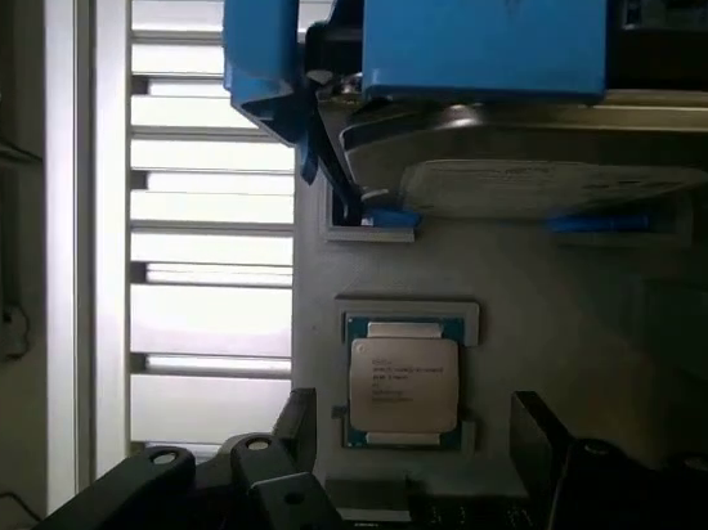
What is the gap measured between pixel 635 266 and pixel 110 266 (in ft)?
0.725

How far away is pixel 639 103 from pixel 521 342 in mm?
159

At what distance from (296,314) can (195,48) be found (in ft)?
0.395

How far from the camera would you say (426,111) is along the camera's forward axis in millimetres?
66

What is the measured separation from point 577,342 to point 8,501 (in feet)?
4.359

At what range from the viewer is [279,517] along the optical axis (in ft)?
0.250

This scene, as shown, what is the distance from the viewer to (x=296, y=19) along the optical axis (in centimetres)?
5.1

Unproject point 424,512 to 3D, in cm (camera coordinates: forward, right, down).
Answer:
(20.3, 2.8, 10.0)

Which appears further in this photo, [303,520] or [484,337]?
[484,337]

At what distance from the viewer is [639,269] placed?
201mm

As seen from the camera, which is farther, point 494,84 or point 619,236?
point 619,236

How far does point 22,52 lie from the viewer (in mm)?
1023

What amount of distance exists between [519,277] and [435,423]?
6.8cm

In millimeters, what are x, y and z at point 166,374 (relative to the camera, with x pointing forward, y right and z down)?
(225, -82, 48)

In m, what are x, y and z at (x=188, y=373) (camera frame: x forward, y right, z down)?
(0.225, -0.073, 0.048)

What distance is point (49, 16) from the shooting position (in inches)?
8.41

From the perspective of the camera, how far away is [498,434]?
209mm

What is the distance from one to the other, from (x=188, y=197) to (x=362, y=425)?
0.393ft

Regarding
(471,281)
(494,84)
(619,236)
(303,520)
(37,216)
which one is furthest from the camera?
(37,216)

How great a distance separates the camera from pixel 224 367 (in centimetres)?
22.3

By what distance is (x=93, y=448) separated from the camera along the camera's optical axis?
229 millimetres

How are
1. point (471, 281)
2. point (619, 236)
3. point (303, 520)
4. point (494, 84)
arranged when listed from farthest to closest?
point (471, 281), point (619, 236), point (303, 520), point (494, 84)

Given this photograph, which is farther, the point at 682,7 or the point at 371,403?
the point at 371,403
